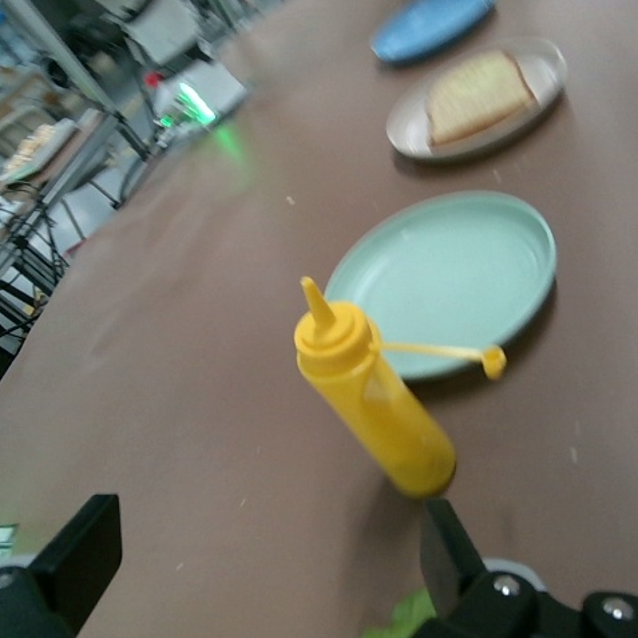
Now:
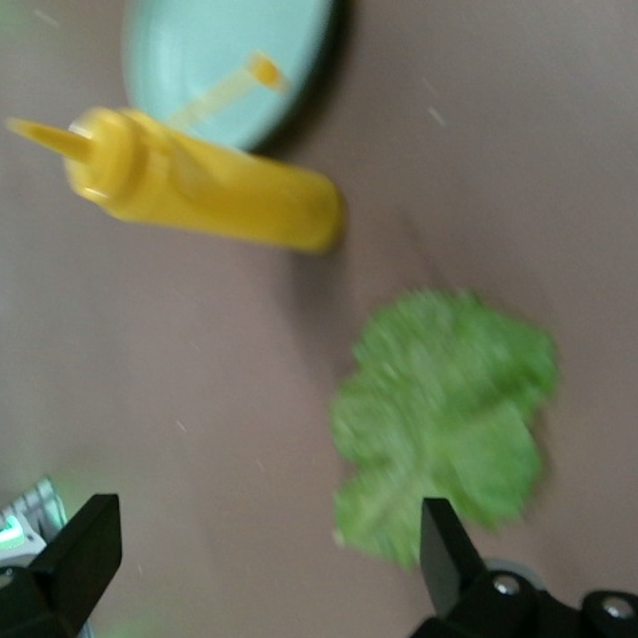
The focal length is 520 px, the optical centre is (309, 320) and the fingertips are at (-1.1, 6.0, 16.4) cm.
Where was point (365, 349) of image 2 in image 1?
[410, 613]
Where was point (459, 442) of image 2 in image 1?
out of view
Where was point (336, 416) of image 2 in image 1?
out of view
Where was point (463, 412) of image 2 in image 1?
out of view
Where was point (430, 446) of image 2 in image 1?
out of view
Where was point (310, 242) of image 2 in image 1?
[412, 487]
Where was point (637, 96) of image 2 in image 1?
out of view
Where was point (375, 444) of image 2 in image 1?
out of view
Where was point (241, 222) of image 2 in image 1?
[379, 437]
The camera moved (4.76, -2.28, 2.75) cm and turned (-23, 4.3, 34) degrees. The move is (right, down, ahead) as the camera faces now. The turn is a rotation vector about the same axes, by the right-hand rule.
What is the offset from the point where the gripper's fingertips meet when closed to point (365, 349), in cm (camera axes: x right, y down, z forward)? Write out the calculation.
Match in image 1: (410, 613)
Lens distortion: small
Corrected for the turn = (410, 613) rotated by (23, -4.3, -34) degrees = (436, 306)
Parallax in x = 436 - 365 = 71 px
Pixels from centre = 436 - 309 = 127 px
Depth = (focal length * move right - pixels from centre * move ahead) / parallax = (520 * 4.76 - 127 * 2.75) / 71 = (2475.2 - 349.25) / 71 = 2125.95 / 71 = 29.9 cm
Right of the camera = (x - centre x) * depth / focal length = (365 - 309) * 29.9 / 520 = 3.2 cm
Down from the camera = (y - centre y) * depth / focal length = (349 - 320) * 29.9 / 520 = 1.7 cm
From the fingertips = (right, down, depth) - fingertips = (3.2, 1.7, 29.9) - (-1.1, 6.0, 16.4) = (4.3, -4.3, 13.5) cm
Between the fingers? no
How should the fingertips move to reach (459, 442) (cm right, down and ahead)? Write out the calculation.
Match in image 1: out of view, so can't triangulate
Depth ≈ 25.4 cm
Right of the camera = (x - centre x) * depth / focal length = (459 - 309) * 25.4 / 520 = 7.3 cm
Down from the camera = (y - centre y) * depth / focal length = (442 - 320) * 25.4 / 520 = 6.0 cm
From the fingertips = (right, down, depth) - fingertips = (7.3, 6.0, 25.4) - (-1.1, 6.0, 16.4) = (8.4, 0.0, 9.0) cm
Between the fingers? no
